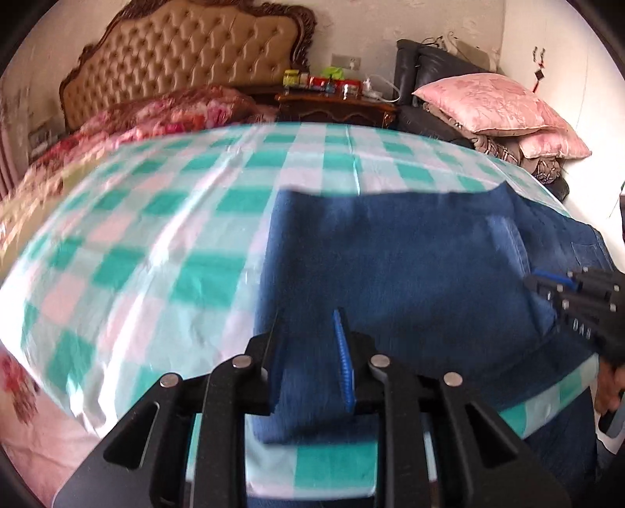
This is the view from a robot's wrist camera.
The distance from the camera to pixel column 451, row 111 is 66.1 cm.
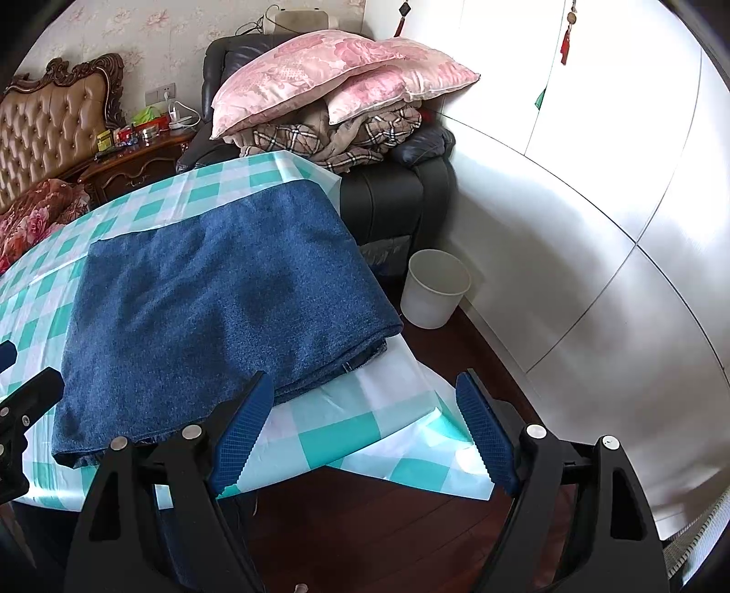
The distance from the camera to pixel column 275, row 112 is 58.1 cm.
